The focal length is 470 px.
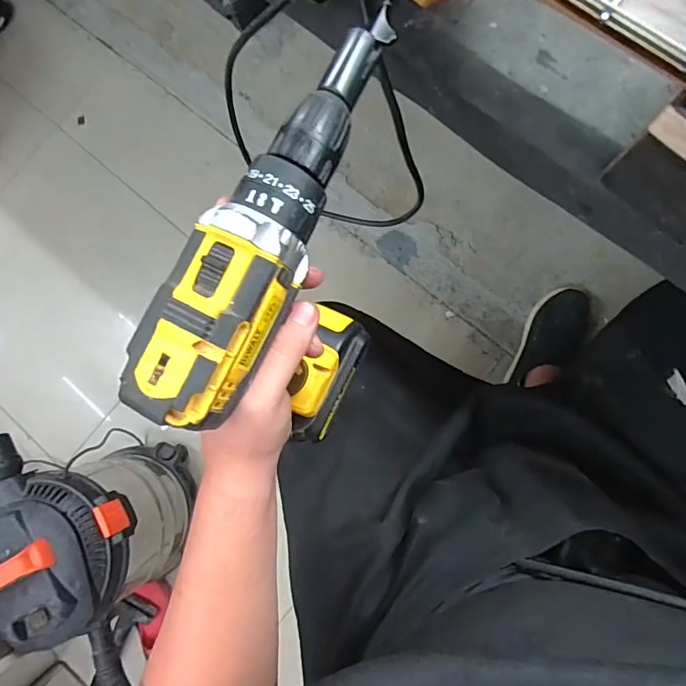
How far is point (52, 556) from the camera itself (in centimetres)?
68.4

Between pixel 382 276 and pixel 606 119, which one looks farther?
pixel 382 276

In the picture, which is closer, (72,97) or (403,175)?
(403,175)

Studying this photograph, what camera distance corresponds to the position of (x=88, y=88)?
1.179 m

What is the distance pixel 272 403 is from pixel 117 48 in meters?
1.299

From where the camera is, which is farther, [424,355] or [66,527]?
[66,527]

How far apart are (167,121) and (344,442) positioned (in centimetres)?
103.0

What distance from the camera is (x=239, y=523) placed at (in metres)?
0.308

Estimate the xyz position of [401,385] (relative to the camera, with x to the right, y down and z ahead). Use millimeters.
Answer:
(69, 51, 556)

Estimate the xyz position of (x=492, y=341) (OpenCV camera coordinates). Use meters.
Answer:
(0.325, -0.004, 1.013)

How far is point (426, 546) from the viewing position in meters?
0.398

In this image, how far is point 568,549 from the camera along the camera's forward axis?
352 millimetres

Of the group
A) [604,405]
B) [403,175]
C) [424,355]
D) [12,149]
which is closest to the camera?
[604,405]

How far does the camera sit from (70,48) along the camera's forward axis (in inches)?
46.79

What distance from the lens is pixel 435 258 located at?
1025mm

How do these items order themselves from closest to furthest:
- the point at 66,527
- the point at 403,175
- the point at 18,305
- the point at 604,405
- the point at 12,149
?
1. the point at 604,405
2. the point at 66,527
3. the point at 403,175
4. the point at 12,149
5. the point at 18,305

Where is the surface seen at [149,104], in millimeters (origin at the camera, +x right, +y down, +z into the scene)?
(-477, -589, 1156)

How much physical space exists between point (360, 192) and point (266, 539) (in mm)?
890

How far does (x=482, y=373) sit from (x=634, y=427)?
1.859 feet

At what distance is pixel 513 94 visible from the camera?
0.960 ft

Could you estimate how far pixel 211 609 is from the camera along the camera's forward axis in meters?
0.309

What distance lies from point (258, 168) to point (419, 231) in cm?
84.1

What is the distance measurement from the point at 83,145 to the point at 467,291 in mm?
1004
